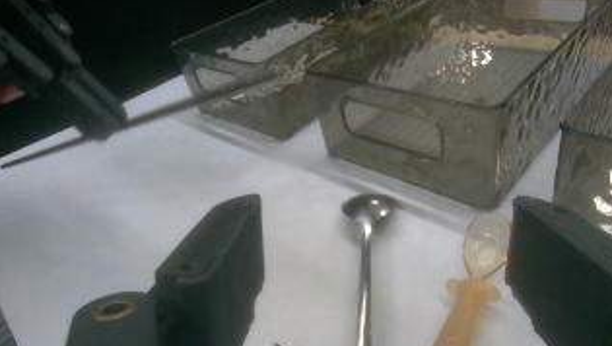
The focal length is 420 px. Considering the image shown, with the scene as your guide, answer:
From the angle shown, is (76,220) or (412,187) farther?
(76,220)

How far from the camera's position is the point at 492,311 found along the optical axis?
8.14 inches

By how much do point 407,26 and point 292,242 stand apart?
0.235 meters

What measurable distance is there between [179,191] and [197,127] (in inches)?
4.44

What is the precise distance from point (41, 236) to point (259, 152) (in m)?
0.188

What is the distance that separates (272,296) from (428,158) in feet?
0.434

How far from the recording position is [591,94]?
0.214 metres

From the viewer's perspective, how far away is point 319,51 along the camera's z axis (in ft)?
1.287

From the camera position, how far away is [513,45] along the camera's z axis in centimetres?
44.6

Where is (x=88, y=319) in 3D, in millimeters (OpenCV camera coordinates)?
(-33, 22, 66)

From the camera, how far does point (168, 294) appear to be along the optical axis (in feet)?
0.229

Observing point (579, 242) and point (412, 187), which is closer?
point (579, 242)

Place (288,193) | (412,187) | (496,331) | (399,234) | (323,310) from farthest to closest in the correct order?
(288,193), (412,187), (399,234), (323,310), (496,331)

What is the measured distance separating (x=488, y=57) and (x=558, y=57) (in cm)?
19.3

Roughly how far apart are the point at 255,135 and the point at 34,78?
19.6 cm

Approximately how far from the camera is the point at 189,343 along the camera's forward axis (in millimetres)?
70

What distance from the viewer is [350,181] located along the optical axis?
32.4 centimetres

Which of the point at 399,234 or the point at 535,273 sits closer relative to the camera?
the point at 535,273

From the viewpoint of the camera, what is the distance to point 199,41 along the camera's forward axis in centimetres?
46.8

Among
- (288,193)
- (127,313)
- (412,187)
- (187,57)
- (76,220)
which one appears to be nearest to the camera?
(127,313)

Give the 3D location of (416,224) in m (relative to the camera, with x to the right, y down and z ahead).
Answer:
(0.073, 0.034, 0.270)

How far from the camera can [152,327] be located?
2.49 inches

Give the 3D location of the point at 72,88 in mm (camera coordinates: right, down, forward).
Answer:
(-139, -50, 270)
